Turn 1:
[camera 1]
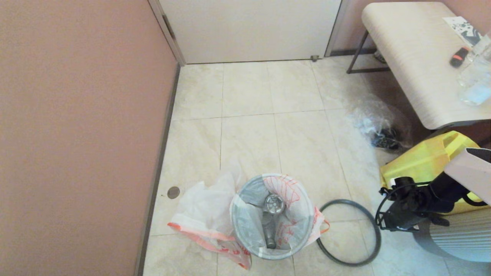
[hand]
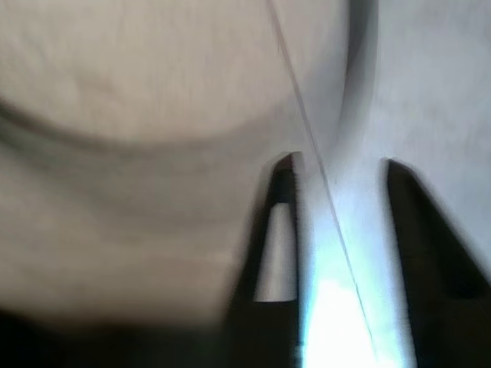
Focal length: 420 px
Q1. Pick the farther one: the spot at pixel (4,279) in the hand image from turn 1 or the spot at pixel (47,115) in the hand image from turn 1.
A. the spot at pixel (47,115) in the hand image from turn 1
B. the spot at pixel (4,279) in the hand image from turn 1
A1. B

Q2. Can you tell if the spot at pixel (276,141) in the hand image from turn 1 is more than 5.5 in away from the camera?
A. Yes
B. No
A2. A

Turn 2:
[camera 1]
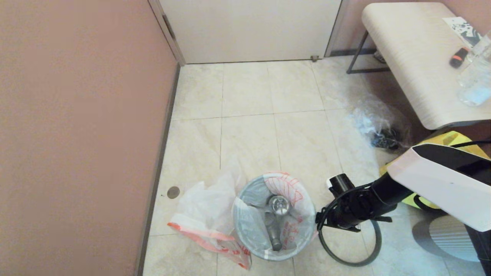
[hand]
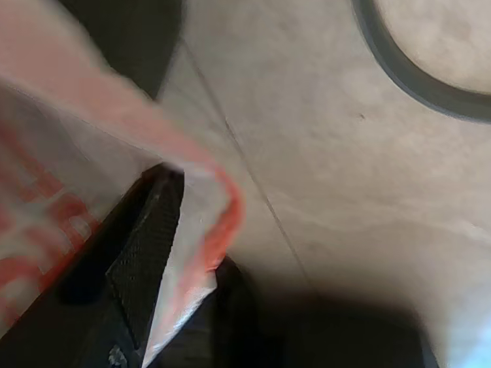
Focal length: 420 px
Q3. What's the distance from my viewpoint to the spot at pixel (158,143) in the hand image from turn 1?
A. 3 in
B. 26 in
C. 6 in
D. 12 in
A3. D

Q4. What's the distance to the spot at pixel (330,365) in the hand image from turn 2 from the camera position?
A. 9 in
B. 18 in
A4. B

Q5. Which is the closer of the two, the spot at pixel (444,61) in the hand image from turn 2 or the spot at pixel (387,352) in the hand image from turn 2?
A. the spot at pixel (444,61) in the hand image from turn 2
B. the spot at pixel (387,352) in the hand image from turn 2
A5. A

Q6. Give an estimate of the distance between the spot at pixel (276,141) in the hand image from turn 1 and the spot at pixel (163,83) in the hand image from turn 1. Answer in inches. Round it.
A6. 3 in

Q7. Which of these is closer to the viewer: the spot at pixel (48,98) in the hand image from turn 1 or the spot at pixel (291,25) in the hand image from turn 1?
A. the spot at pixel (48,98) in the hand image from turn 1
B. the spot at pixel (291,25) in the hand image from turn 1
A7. B

